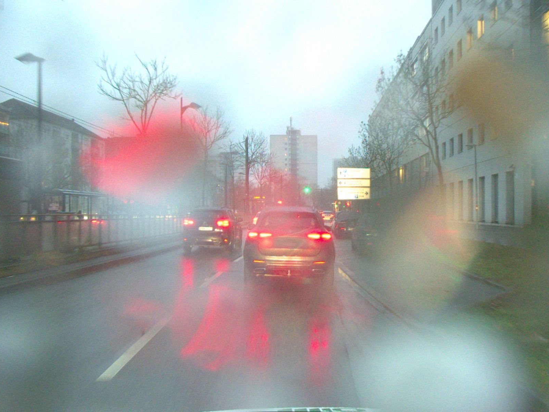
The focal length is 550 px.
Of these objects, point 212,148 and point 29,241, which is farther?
point 212,148

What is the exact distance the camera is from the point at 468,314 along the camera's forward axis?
752 cm

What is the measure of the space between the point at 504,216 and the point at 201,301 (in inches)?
1092

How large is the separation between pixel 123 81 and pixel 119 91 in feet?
2.29

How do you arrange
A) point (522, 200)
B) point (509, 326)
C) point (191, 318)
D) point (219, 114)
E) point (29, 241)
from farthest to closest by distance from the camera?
1. point (219, 114)
2. point (522, 200)
3. point (29, 241)
4. point (191, 318)
5. point (509, 326)

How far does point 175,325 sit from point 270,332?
312cm

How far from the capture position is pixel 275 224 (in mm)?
10470

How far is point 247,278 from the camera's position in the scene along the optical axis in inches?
409

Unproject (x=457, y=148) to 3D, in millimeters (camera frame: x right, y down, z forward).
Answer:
(14528, -4362, 43409)

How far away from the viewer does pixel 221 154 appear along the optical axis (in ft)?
159

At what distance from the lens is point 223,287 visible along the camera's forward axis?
10382 mm

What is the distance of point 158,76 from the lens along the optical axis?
23247 millimetres

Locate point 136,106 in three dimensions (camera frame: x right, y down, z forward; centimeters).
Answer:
(-562, -386, 2280)

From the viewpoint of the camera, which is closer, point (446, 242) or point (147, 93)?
point (446, 242)

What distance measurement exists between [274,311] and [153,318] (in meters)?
2.99

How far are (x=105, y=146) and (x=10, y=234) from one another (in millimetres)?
39603

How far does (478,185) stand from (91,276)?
31241 millimetres

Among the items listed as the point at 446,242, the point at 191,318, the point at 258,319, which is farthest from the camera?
the point at 446,242

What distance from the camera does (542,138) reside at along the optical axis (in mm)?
30787

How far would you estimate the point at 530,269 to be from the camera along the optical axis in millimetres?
11615

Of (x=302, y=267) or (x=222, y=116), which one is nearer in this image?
(x=302, y=267)

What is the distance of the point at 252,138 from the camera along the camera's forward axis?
60.5 m

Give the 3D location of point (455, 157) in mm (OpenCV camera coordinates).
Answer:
(14561, -3692, 44008)
